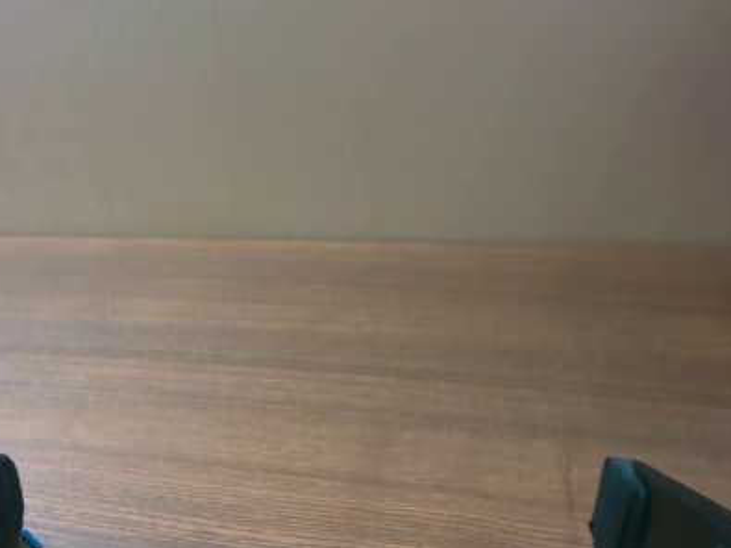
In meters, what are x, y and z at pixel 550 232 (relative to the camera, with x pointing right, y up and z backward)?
(0.184, 0.042, -0.617)

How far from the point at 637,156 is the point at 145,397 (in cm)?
47.9

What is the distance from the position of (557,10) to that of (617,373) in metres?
0.31

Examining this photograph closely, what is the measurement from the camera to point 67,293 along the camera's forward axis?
553 millimetres

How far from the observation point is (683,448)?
1.177 feet

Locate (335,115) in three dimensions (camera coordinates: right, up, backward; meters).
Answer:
(-0.030, 0.155, -0.585)

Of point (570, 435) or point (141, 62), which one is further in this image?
point (141, 62)

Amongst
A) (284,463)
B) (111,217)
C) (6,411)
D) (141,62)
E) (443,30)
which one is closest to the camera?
(284,463)

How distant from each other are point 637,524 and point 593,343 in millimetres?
390

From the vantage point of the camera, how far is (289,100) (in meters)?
0.58

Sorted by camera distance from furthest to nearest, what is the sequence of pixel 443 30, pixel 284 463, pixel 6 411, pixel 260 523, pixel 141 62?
pixel 141 62 → pixel 443 30 → pixel 6 411 → pixel 284 463 → pixel 260 523

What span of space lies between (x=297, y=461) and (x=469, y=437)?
105mm

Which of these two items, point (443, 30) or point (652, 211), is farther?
point (652, 211)

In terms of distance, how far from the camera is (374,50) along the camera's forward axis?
55.4 centimetres

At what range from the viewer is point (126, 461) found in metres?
0.35

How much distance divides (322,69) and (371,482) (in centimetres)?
38.8

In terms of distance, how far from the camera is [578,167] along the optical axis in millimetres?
584

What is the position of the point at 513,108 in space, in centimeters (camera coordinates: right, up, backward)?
(13.6, 15.4, -56.5)

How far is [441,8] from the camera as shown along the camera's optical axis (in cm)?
53.2

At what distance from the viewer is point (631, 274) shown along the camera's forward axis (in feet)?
1.81

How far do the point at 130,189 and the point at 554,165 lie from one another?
1.456 feet

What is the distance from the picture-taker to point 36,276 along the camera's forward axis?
58.4 centimetres
